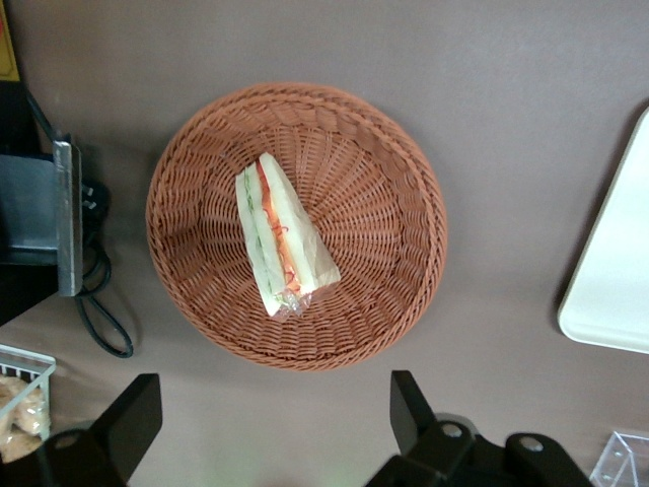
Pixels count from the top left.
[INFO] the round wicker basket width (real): 287 mm.
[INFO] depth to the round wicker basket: 368 mm.
